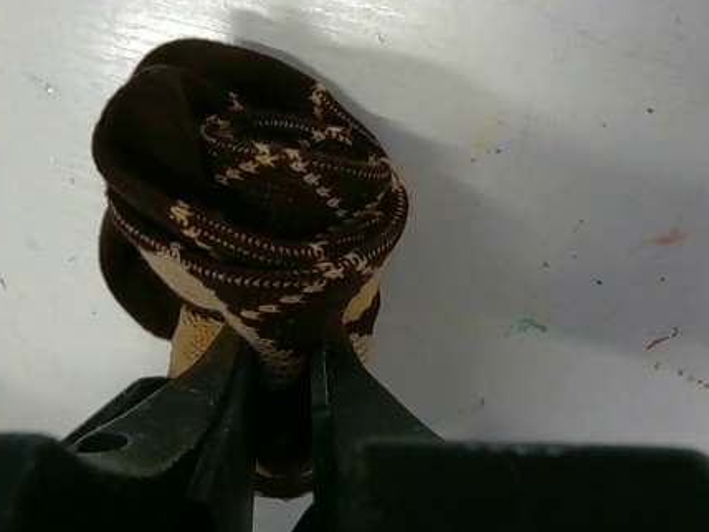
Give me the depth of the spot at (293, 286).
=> 0.115 m
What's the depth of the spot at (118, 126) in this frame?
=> 0.122 m
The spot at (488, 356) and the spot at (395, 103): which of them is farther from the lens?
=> the spot at (488, 356)
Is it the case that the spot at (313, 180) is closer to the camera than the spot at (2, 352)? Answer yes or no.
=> yes
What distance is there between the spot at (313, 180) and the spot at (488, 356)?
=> 0.079 m
